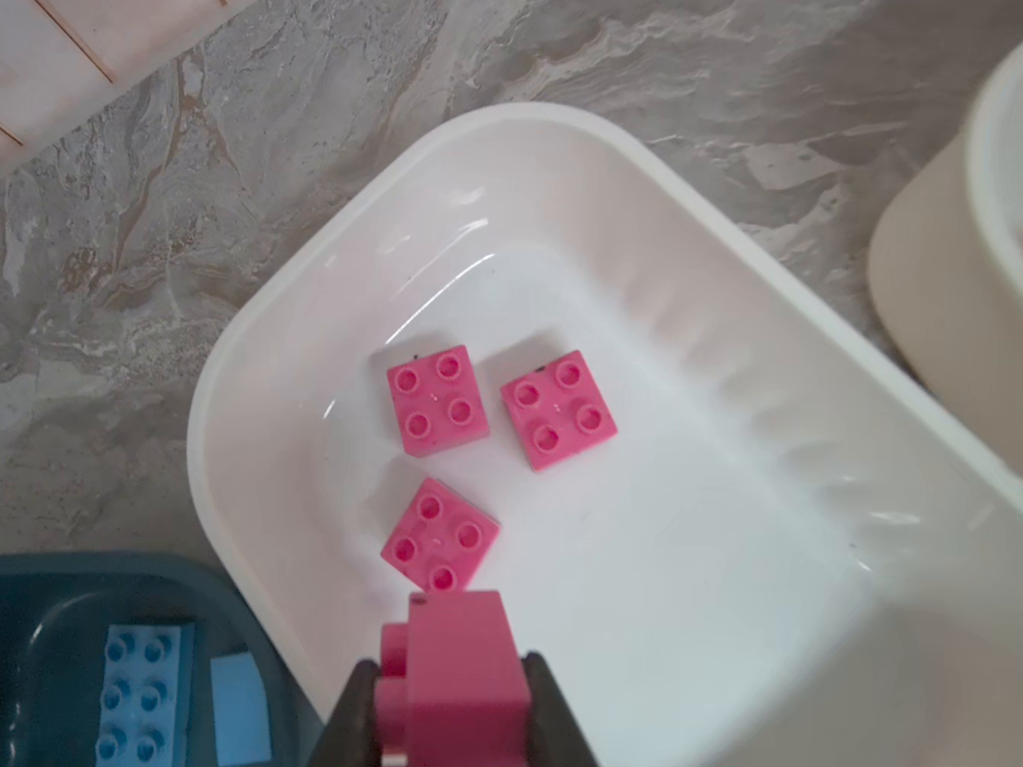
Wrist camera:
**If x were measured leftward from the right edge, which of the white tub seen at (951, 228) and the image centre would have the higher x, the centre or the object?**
the centre

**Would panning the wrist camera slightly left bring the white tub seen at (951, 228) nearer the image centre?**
no

